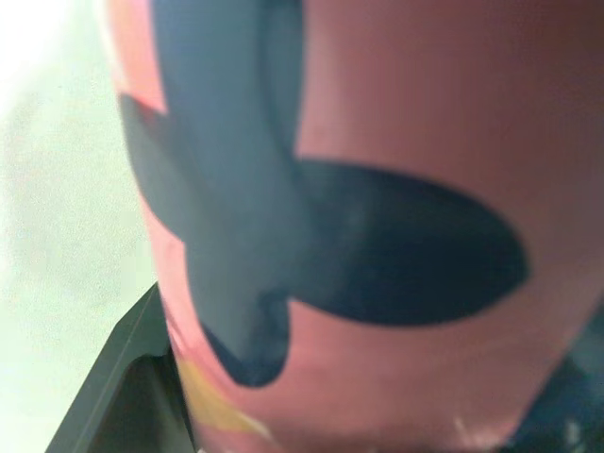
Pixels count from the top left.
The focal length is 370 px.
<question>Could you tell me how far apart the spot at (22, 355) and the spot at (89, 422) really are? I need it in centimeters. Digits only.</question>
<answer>9.8</answer>
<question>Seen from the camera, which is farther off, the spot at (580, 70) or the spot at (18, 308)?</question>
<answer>spot at (18, 308)</answer>
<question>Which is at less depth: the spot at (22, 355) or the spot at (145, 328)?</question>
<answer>spot at (145, 328)</answer>
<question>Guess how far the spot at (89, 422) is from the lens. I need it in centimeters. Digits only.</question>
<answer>5.5</answer>
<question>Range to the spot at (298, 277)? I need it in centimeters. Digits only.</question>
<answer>6.2</answer>
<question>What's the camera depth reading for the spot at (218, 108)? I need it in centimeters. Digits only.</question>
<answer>6.4</answer>
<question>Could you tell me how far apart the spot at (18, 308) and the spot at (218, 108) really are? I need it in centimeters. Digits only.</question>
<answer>11.9</answer>
